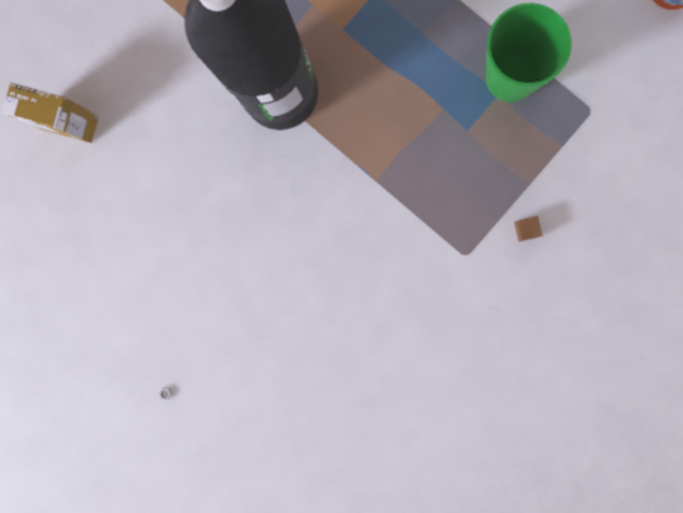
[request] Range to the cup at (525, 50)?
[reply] 810mm
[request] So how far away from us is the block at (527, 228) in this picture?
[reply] 800mm
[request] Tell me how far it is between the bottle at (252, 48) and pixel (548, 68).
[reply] 339mm
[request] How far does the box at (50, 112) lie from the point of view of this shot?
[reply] 775mm
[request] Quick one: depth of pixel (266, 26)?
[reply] 591mm
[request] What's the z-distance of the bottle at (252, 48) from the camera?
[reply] 596mm
